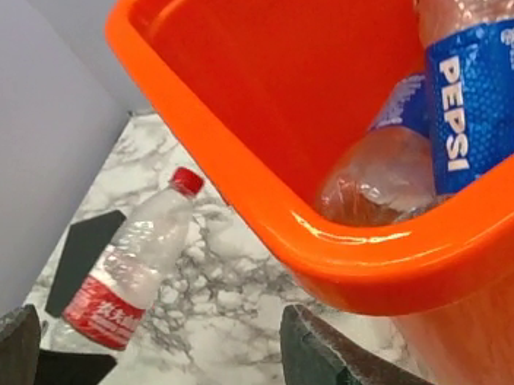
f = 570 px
[INFO] the blue label seen at (x=498, y=82) side relative to gripper (left/right): right
[INFO] the orange bin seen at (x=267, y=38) L/R of the gripper: right
[INFO] the blue label seen at (x=498, y=82) distance along gripper axis (centimeters): 13.8
